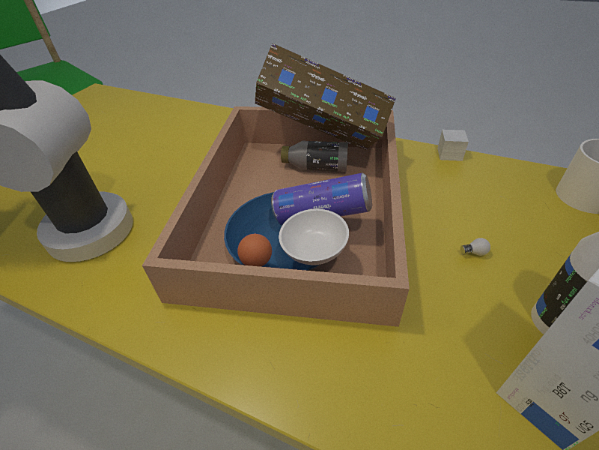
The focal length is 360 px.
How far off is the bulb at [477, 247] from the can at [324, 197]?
21.8 cm

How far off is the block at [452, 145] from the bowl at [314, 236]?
34.2 cm

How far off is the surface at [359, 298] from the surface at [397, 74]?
239.6 cm

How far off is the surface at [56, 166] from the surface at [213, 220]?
21.8 cm

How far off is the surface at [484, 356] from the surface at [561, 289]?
10.6 cm

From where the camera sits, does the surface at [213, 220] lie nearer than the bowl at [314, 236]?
no

